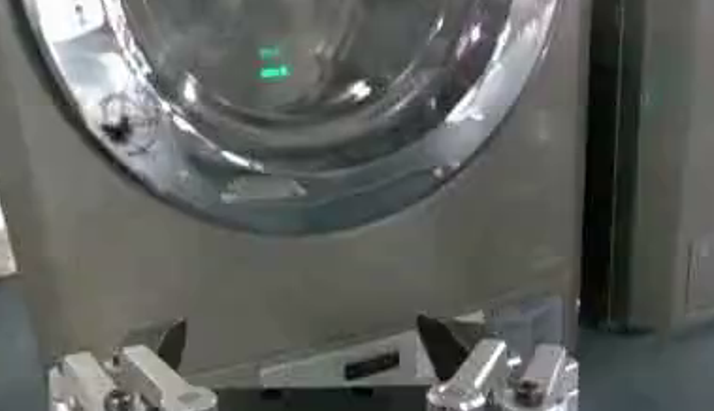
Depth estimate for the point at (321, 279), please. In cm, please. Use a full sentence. Along the camera's viewing axis, the point at (321, 279) is 70.9 cm out.
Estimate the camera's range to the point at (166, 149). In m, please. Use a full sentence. The point at (166, 149) is at a depth of 0.593 m.
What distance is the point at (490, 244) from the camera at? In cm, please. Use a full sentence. The range from the camera to the point at (490, 244) is 78.9 cm.
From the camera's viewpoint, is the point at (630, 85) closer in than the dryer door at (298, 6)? nope
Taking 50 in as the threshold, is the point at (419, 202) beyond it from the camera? nope
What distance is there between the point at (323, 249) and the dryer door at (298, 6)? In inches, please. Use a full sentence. The Euclidean distance from the point at (323, 249) to the dryer door at (298, 6) measures 10.4 in.
